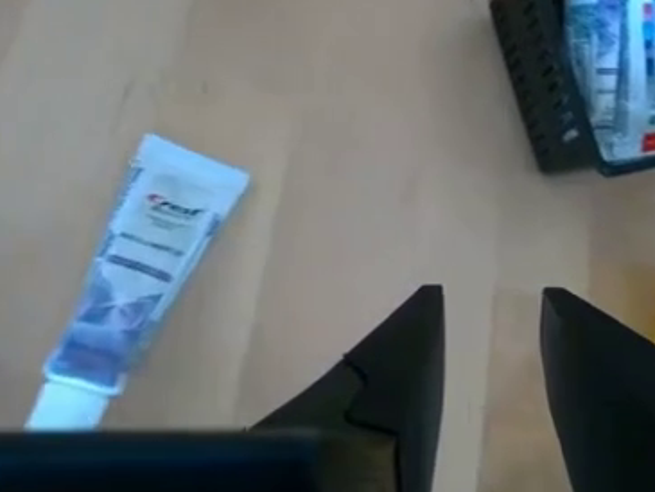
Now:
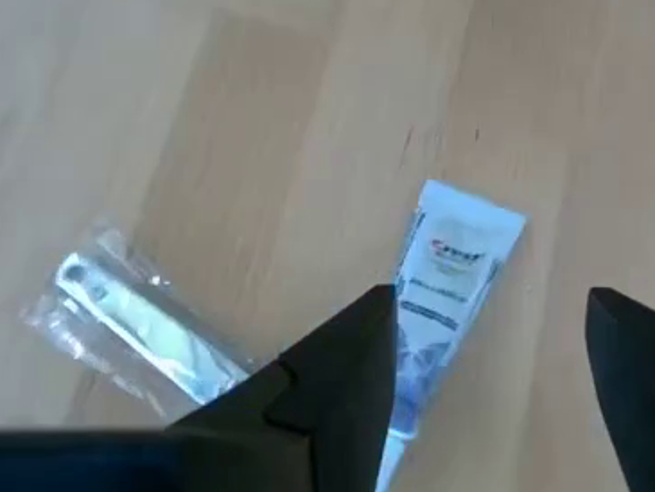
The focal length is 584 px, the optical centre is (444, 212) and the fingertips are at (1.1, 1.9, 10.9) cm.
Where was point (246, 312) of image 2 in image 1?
out of view
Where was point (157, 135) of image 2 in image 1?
out of view
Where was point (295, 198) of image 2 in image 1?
out of view
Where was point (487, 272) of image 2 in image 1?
[206, 226]
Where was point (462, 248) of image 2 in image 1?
[181, 203]
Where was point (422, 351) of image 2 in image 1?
[130, 304]
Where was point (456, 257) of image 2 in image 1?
[174, 212]
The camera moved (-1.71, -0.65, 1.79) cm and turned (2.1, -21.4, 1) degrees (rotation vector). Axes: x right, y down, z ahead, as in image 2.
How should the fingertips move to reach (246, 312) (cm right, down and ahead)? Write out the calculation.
In image 1: out of view, so can't triangulate
Depth ≈ 19.0 cm
Right of the camera = (x - centre x) × depth / focal length = (246 - 444) × 19.0 / 584 = -6.4 cm
Down from the camera = (y - centre y) × depth / focal length = (312 - 212) × 19.0 / 584 = 3.3 cm
Offset = (right, down, depth) - fingertips = (-6.4, 3.3, 19.0) - (1.1, 1.9, 10.9) = (-7.5, 1.4, 8.1) cm
Between the fingers? no
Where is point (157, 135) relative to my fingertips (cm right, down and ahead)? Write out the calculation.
In image 1: out of view, so can't triangulate
Depth ≈ 20.4 cm
Right of the camera = (x - centre x) × depth / focal length = (157 - 444) × 20.4 / 584 = -10.0 cm
Down from the camera = (y - centre y) × depth / focal length = (135 - 212) × 20.4 / 584 = -2.7 cm
Offset = (right, down, depth) - fingertips = (-10.0, -2.7, 20.4) - (1.1, 1.9, 10.9) = (-11.1, -4.6, 9.5) cm
Between the fingers? no
